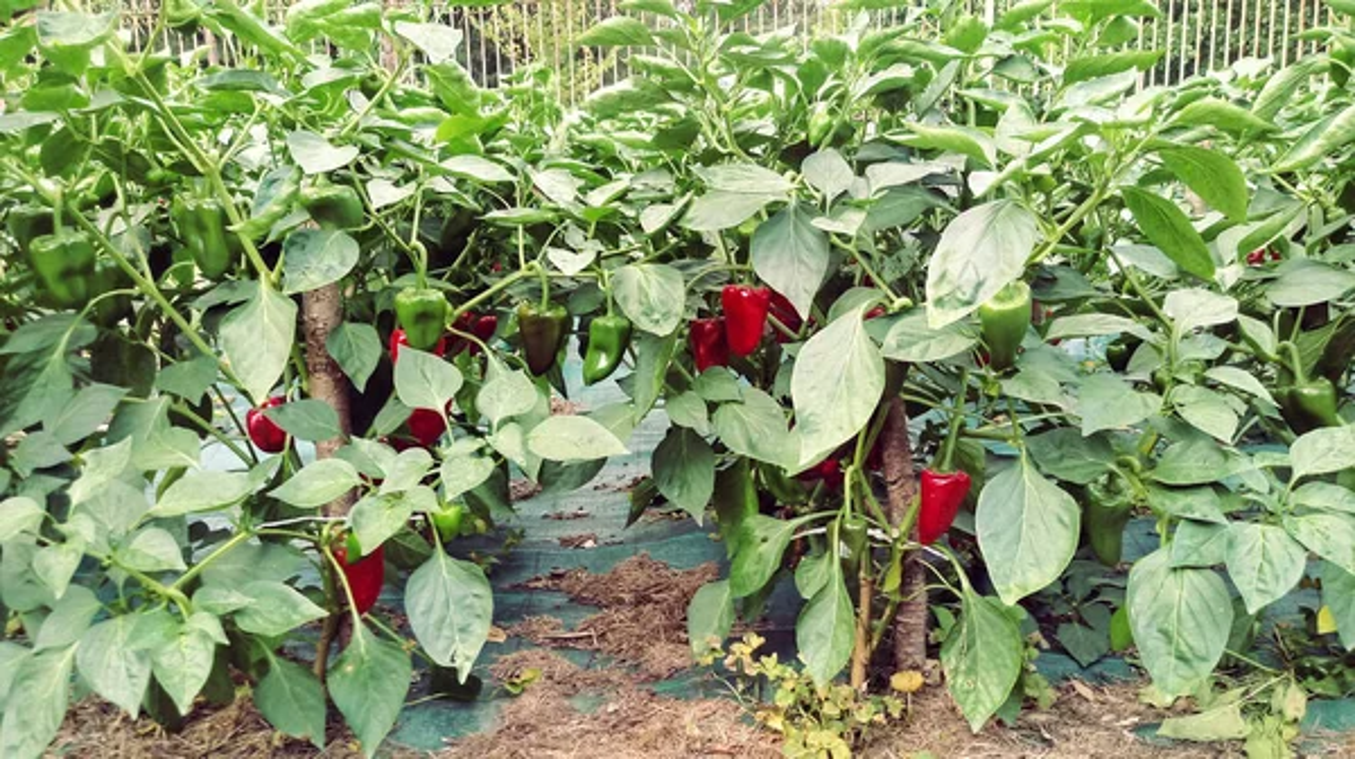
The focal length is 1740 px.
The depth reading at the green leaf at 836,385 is 1.48 metres.
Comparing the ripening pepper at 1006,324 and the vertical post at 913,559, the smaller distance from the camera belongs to the ripening pepper.
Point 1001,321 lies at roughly 1.47 metres from the camera.
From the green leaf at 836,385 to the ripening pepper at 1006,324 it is 0.15 metres.
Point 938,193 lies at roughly 1.66 metres from the camera.
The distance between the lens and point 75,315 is 1.66 metres.
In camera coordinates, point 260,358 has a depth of 1.51 metres.
